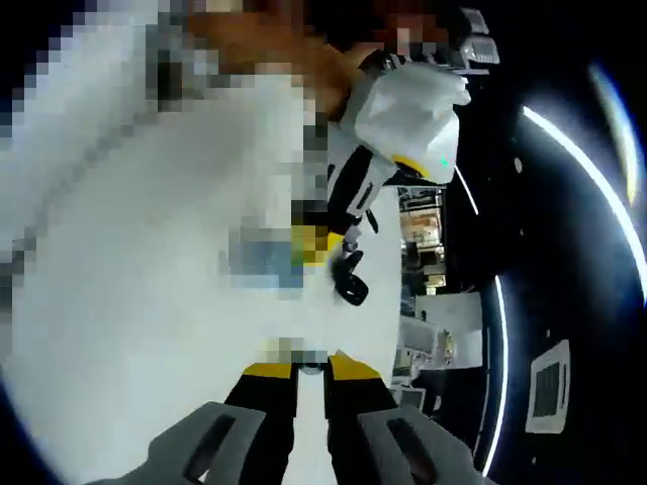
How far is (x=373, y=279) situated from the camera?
2.074 ft

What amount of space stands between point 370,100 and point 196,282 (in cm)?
18.2

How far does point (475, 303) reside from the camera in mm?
4106

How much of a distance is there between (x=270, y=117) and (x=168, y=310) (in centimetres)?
28.0

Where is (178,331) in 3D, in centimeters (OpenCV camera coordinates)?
(-10.7, 6.1, 13.4)

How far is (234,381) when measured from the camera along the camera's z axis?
171 millimetres

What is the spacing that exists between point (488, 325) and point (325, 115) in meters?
5.653

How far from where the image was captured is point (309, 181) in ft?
0.504

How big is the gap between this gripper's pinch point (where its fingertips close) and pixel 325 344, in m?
0.227

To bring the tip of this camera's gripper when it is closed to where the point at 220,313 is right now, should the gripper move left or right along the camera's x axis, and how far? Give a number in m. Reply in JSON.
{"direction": "left", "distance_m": 0.097}

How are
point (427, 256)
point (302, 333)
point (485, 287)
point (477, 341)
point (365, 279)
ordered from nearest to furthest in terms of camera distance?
point (302, 333)
point (365, 279)
point (477, 341)
point (485, 287)
point (427, 256)

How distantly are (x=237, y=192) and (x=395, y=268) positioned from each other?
0.994 m

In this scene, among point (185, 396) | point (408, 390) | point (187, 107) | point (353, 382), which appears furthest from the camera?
point (408, 390)

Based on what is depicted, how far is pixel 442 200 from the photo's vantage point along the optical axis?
16.742 ft

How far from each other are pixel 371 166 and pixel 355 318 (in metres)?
0.379

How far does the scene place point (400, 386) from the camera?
2.018 m

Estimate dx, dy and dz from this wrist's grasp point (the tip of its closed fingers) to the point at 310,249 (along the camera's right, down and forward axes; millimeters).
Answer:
(-16, -60, 64)

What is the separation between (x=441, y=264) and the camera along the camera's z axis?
5078mm

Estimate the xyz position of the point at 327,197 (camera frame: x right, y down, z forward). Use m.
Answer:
(0.009, -0.046, 0.166)

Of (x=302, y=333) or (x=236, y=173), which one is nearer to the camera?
(x=236, y=173)

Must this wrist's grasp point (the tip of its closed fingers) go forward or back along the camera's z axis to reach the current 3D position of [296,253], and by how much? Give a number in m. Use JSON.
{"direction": "forward", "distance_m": 0.060}

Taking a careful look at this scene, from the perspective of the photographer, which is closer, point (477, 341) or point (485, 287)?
point (477, 341)

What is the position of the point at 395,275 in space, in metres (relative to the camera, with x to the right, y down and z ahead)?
(0.418, 0.109, 1.056)

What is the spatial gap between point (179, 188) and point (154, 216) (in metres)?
0.035

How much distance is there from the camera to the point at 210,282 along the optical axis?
0.169m

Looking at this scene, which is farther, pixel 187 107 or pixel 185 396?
pixel 187 107

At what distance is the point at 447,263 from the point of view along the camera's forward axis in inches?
197.67
